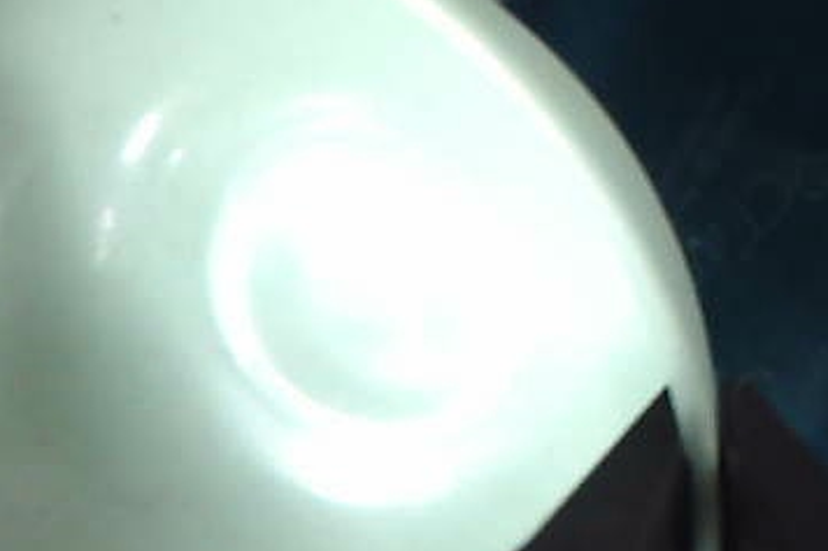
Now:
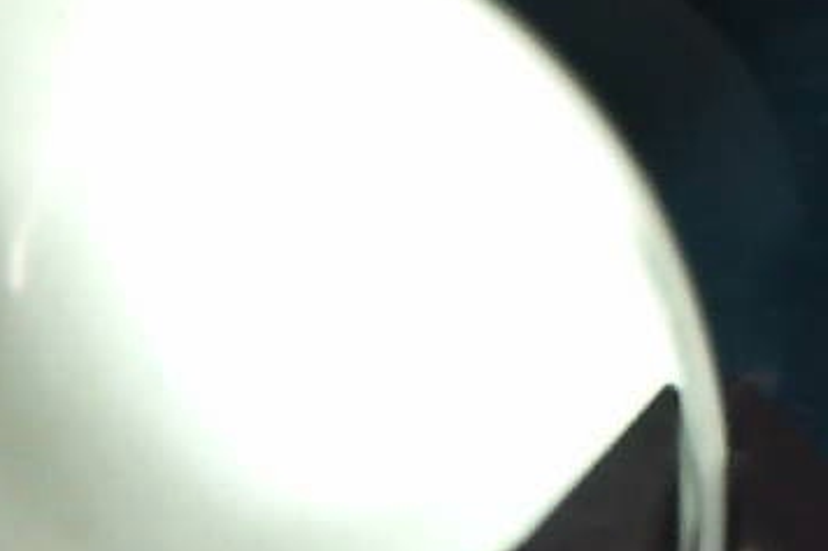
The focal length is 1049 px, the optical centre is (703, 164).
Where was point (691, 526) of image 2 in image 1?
moved
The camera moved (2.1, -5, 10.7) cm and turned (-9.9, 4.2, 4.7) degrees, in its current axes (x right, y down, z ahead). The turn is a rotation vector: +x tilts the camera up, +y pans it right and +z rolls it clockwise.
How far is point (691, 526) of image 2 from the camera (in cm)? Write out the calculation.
Same point in image 1: it moved, so can't triangulate
Estimated depth: about 10.2 cm
